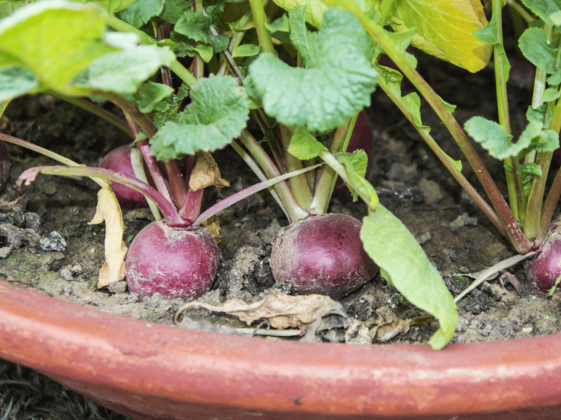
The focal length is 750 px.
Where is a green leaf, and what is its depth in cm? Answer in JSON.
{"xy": [409, 271], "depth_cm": 23.8}
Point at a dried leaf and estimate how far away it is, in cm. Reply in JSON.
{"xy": [282, 309], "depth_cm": 26.1}
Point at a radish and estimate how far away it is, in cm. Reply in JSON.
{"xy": [322, 256], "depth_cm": 28.1}
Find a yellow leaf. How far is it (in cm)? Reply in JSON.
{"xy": [437, 2], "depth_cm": 29.6}
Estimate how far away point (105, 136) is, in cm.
39.3
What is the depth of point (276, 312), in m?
0.262
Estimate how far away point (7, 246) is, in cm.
29.4
